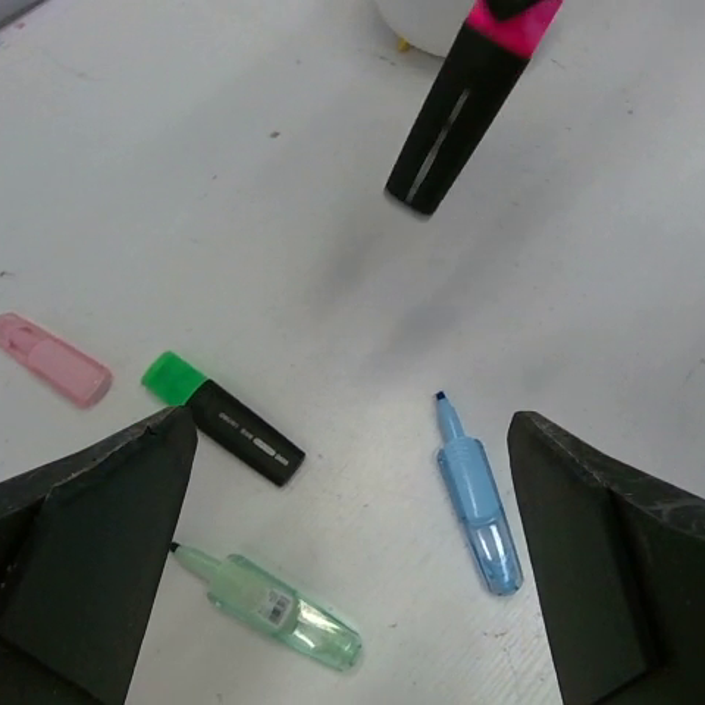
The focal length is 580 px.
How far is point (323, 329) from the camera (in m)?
0.36
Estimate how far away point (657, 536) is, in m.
0.07
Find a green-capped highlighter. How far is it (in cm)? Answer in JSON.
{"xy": [222, 419], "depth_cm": 32.8}
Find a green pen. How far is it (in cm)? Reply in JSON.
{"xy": [270, 610], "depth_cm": 29.4}
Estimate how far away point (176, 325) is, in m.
0.36
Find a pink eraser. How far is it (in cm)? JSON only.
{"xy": [50, 359], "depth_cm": 34.3}
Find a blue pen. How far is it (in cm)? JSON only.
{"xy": [476, 492], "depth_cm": 31.7}
